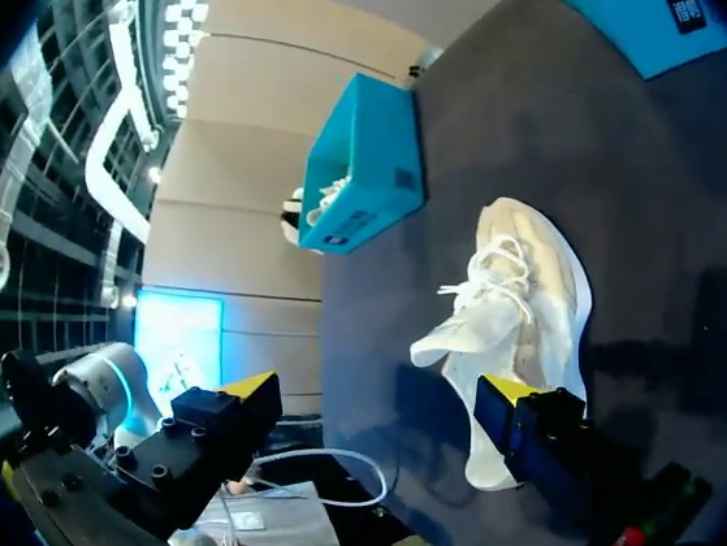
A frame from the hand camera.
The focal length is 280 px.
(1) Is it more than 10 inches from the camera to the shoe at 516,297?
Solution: No.
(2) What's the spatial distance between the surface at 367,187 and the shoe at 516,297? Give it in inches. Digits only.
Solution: 12.0
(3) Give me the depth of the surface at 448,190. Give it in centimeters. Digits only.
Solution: 40.8
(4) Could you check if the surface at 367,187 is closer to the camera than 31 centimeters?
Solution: No.
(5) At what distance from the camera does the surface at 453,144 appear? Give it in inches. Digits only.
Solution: 15.7
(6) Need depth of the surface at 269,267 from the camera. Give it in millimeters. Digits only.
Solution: 1969
